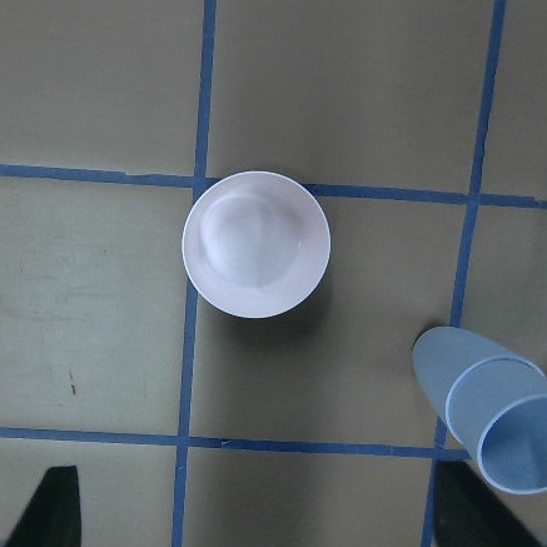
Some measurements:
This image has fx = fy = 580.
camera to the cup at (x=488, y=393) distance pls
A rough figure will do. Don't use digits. thirty-nine centimetres
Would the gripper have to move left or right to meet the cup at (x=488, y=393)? right
